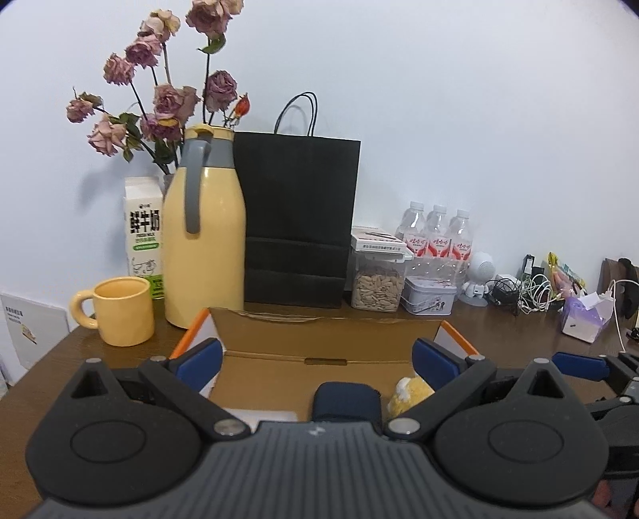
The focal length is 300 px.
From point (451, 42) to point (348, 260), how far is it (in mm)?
637

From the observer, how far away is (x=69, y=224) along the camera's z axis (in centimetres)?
61.4

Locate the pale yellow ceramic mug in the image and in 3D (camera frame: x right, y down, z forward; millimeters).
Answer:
[119,311], at (-271, 62, 341)

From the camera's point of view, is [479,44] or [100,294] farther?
[479,44]

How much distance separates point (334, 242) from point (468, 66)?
59.7cm

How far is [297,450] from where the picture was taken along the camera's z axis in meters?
0.052

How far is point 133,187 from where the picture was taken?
0.461 metres

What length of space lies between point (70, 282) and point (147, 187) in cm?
49.1

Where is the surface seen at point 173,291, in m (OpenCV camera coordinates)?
(-0.222, 0.037, 0.421)

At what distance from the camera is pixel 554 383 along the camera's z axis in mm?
67

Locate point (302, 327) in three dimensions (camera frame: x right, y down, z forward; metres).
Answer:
(-0.020, 0.078, 0.382)

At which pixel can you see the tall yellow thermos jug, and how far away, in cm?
[203,239], 40.1 cm

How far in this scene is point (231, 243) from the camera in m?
0.435

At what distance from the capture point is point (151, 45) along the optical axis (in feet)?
1.030

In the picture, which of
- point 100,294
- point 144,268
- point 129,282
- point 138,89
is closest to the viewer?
point 100,294

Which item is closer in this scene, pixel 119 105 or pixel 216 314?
pixel 216 314

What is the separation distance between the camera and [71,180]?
58.2 cm

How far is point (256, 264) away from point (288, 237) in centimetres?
8.0

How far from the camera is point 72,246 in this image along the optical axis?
0.630 m
